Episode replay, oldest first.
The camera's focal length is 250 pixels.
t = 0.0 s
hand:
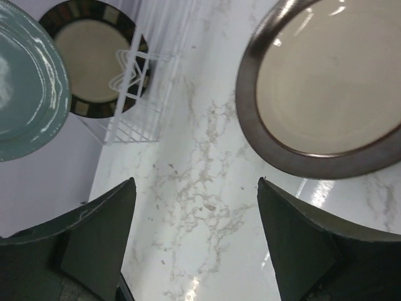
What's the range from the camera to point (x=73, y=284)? 7.6 centimetres.
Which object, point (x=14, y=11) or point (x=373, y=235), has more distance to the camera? Point (x=14, y=11).
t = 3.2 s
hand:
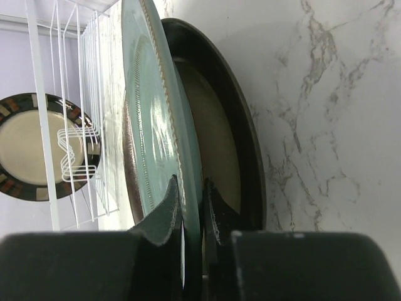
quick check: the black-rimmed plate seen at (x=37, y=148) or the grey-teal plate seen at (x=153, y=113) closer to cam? The grey-teal plate.
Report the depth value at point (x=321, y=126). 11.3 centimetres.
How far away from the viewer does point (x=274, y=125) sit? 13.7 centimetres.
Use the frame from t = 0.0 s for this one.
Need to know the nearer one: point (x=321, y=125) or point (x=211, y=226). Point (x=321, y=125).
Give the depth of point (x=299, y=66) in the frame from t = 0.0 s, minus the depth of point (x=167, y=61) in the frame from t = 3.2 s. 19.3 centimetres.
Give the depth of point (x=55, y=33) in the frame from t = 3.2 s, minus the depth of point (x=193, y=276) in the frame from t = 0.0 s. 21.6 centimetres.
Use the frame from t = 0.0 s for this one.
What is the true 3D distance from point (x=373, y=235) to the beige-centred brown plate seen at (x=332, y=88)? 24.3 centimetres.
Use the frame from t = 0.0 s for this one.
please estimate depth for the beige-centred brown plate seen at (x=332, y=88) 26.8 centimetres.
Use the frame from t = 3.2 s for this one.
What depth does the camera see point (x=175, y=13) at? 22.0 centimetres.
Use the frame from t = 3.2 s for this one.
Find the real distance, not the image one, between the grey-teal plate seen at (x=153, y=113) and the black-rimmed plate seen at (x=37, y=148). 41.3 centimetres.
